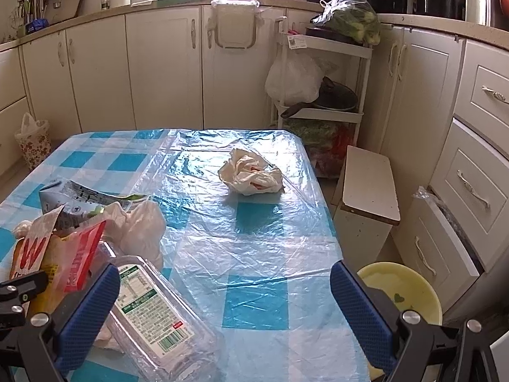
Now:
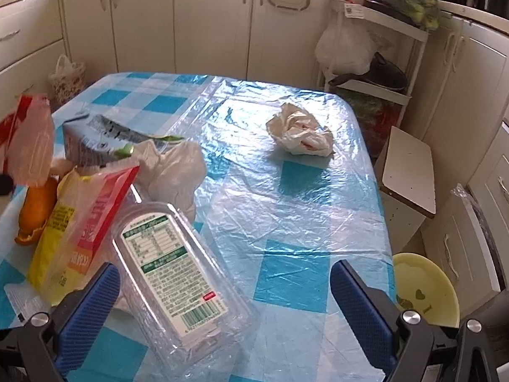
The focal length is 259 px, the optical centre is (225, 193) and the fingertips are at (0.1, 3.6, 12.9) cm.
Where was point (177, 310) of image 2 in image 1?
[154, 339]
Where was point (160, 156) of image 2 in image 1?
[126, 215]
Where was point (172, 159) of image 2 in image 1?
[136, 217]
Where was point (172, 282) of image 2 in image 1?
[148, 317]
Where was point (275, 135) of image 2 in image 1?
[227, 181]
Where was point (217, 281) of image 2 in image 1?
[185, 314]
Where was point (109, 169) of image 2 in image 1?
[82, 227]
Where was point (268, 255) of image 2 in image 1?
[231, 288]
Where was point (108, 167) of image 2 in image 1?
[81, 226]
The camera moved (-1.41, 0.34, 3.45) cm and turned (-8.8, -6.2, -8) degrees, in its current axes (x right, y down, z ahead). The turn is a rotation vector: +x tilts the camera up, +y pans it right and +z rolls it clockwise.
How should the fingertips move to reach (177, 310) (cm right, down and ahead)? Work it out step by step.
In image 1: (154, 339)
Lens distortion: too large to triangulate
Estimated depth ≈ 11.1 cm
Right of the camera ≈ -2.2 cm
Down from the camera ≈ 5.5 cm
From the fingertips = (right, down, depth) − fingertips = (-2.2, 5.5, 11.1) − (0.1, 3.6, 12.9) = (-2.3, 1.9, -1.8) cm
Between the fingers? maybe
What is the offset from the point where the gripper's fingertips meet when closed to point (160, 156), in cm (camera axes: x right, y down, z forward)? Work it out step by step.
In image 1: (126, 215)
Lens distortion: small
Corrected for the turn = (126, 215) rotated by (8.8, 6.2, 8) degrees = (157, 164)
Disparity in y = 164 − 156 = 8 px, too small to triangulate
Estimated depth ≈ 19.5 cm
Right of the camera = (x − centre x) × depth / focal length = (160 − 225) × 19.5 / 259 = -4.9 cm
Down from the camera = (y − centre y) × depth / focal length = (156 − 193) × 19.5 / 259 = -2.8 cm
From the fingertips = (right, down, depth) − fingertips = (-4.9, -2.8, 19.5) − (0.1, 3.6, 12.9) = (-5.0, -6.4, 6.6) cm
Between the fingers? no
